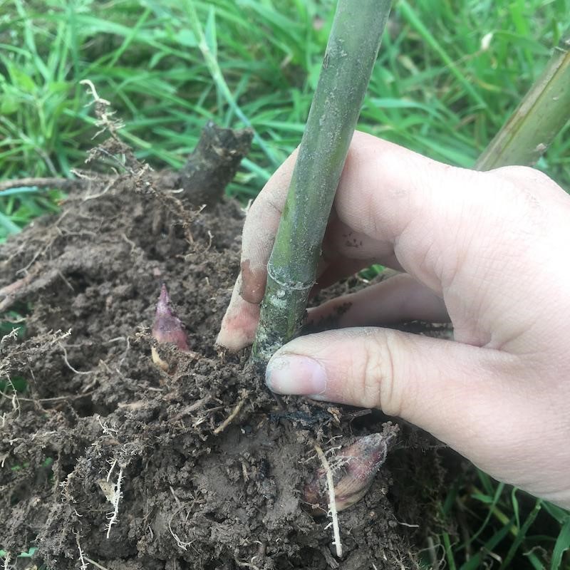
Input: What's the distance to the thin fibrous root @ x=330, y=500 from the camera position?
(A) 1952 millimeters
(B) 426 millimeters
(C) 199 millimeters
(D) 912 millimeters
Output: C
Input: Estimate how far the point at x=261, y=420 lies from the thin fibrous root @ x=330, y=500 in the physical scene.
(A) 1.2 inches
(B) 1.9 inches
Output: A
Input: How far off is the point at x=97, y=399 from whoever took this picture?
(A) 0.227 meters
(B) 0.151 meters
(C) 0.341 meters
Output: A
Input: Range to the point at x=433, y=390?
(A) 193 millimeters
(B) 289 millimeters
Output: A
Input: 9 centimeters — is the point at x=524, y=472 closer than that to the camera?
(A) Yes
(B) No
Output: B
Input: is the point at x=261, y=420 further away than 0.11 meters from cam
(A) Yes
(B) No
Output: A
